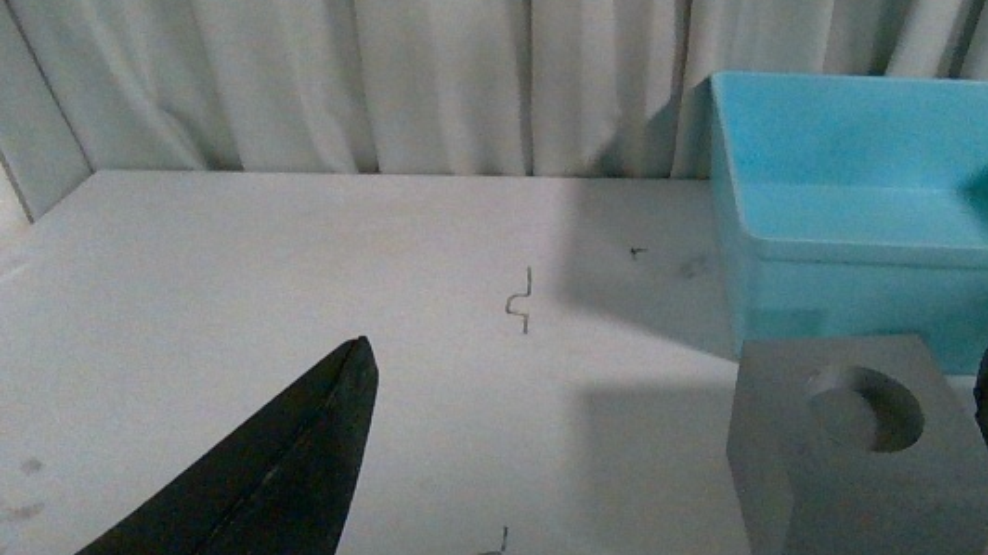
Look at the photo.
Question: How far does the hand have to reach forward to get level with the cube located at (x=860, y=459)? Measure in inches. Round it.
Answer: 5 inches

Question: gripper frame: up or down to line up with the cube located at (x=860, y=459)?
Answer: Down

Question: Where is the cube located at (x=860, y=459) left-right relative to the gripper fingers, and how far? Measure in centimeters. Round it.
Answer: Right by 10 centimeters

